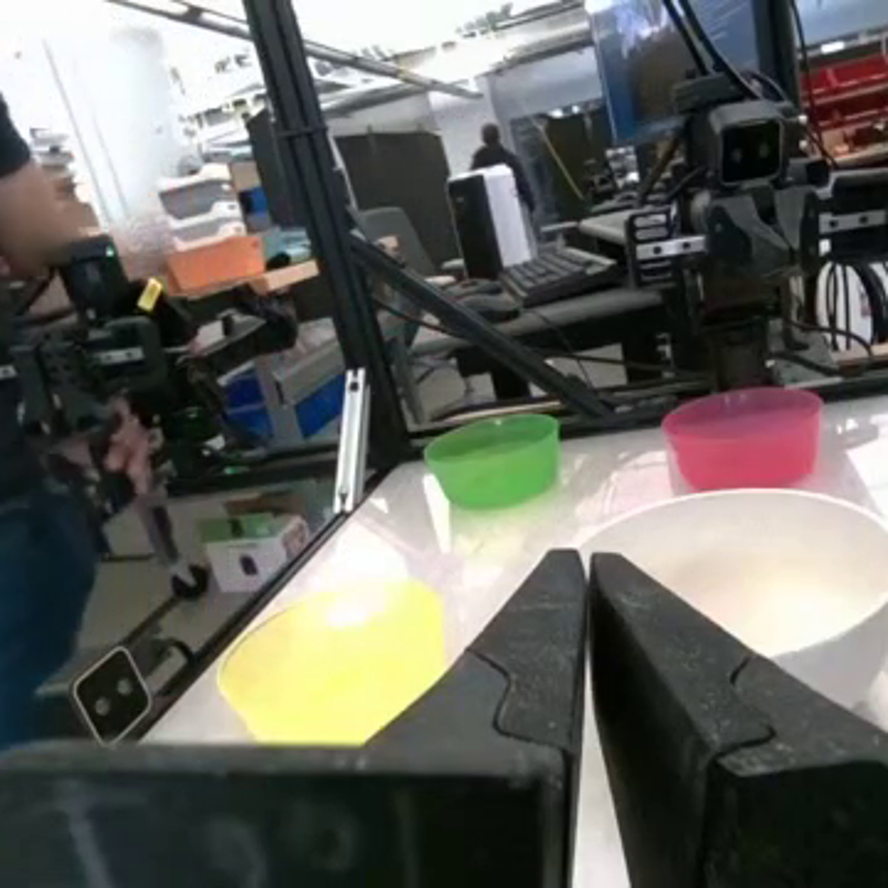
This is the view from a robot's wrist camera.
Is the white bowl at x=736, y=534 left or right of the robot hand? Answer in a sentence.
The lateral correction needed for the white bowl at x=736, y=534 is to the right.
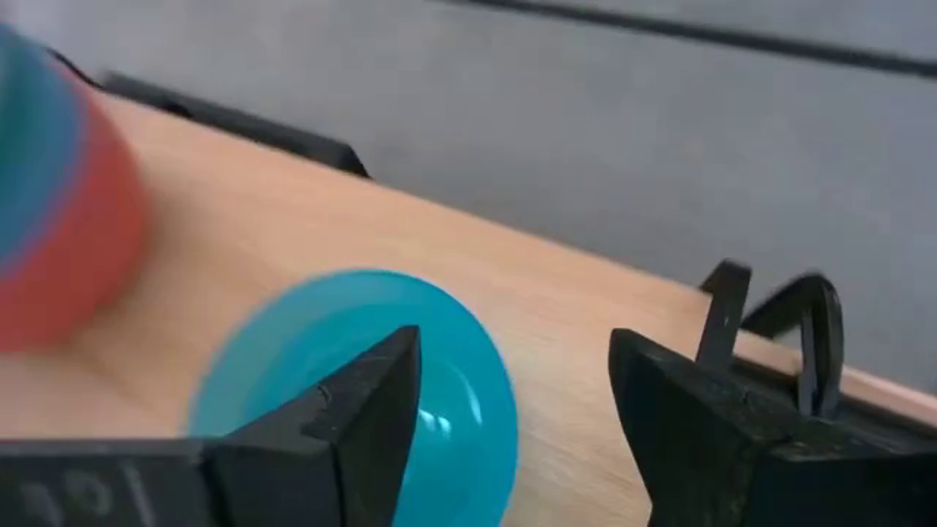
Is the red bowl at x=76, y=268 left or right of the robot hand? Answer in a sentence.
The lateral correction needed for the red bowl at x=76, y=268 is to the left.
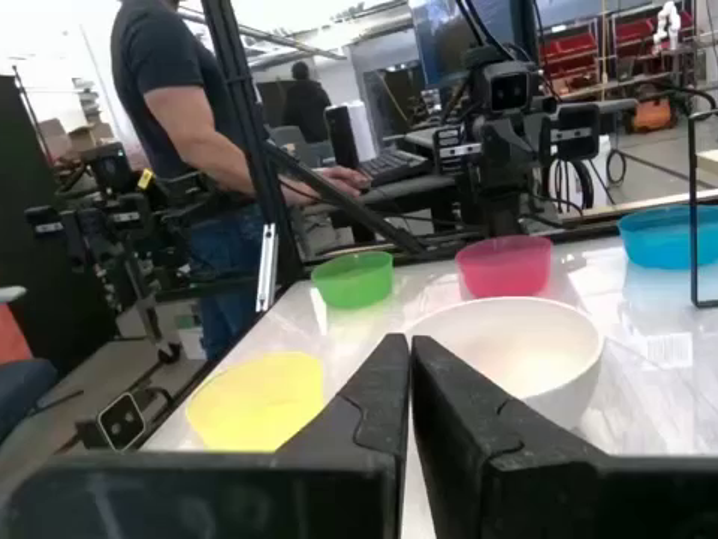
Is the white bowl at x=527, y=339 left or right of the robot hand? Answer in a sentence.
The lateral correction needed for the white bowl at x=527, y=339 is to the right.
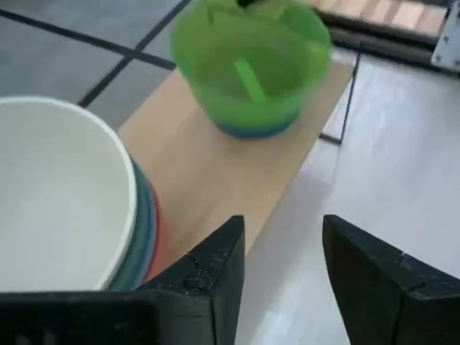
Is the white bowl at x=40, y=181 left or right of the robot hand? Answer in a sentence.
The lateral correction needed for the white bowl at x=40, y=181 is to the left.
